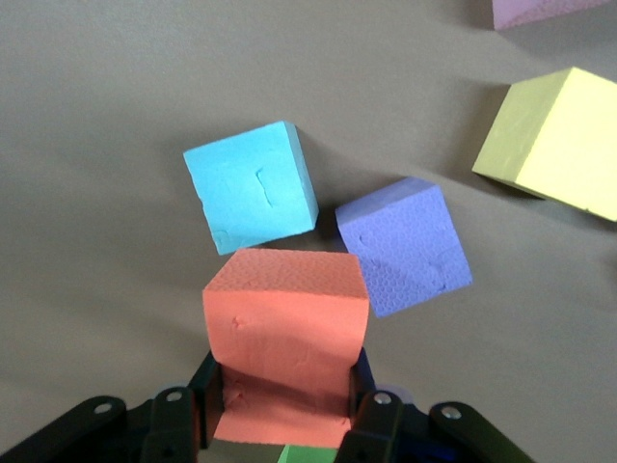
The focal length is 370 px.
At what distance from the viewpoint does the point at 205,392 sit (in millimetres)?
123

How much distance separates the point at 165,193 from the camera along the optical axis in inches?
10.61

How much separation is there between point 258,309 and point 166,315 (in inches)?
7.70

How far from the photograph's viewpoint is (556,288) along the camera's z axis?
0.894ft

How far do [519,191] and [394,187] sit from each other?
9.1 centimetres

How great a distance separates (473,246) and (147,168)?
0.790 feet

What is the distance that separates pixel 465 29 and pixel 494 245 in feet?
0.476

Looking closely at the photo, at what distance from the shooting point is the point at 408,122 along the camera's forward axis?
9.80 inches

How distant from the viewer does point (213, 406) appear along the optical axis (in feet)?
0.435

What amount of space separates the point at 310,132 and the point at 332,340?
0.163 metres

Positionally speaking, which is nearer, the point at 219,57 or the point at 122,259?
the point at 219,57

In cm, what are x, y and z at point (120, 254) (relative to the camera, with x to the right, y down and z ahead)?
(-14.6, 1.4, 28.3)

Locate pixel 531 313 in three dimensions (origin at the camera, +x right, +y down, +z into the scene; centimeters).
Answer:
(16.5, 5.9, 27.8)

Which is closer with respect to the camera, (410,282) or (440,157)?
(410,282)

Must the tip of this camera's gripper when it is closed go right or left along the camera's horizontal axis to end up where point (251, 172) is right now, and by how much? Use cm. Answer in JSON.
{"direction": "left", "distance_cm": 2.2}

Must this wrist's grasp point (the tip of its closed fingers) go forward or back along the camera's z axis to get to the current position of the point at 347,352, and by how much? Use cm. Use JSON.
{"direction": "back", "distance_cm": 3.2}

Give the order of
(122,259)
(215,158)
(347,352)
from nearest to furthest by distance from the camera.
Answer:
(347,352) → (215,158) → (122,259)

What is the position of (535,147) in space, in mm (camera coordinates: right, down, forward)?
(114, -45, 189)

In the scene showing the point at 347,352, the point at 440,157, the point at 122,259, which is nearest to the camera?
the point at 347,352

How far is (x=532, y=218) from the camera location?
0.855 feet

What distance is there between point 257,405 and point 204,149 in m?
0.131

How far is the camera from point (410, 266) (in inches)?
8.28

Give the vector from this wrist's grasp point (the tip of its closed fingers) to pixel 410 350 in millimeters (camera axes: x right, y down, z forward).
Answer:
(87, 28, 127)

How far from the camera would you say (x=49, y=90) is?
0.255 m

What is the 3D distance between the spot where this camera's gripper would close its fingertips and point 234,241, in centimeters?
8.1

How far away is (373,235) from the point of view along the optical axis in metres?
0.207

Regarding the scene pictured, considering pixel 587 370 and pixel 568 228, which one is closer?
pixel 568 228
